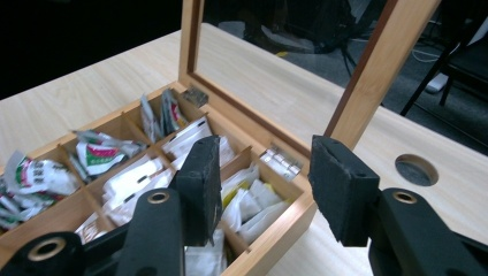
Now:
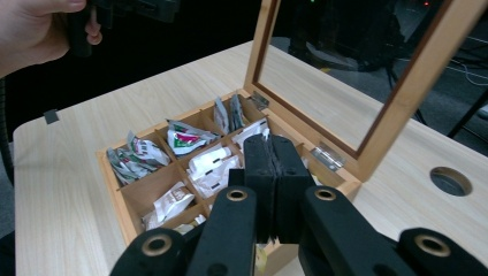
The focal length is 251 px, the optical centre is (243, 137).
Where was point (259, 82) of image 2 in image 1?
[196, 72]
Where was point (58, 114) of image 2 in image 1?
out of view
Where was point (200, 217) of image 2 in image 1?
hidden
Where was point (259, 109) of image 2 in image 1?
[198, 106]
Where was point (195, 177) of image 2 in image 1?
[114, 205]
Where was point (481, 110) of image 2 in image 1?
[428, 86]
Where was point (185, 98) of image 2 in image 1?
[115, 96]
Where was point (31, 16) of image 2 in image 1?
out of view
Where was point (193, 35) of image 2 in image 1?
[134, 21]
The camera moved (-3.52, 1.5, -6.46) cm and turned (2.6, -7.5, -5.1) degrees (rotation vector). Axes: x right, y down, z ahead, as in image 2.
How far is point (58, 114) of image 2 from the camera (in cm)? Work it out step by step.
In image 1: out of view, so can't triangulate
Depth by eye ≈ 50.3 cm
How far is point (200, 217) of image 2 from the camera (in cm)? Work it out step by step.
In image 1: hidden, so can't triangulate
Depth by eye ≈ 25.1 cm
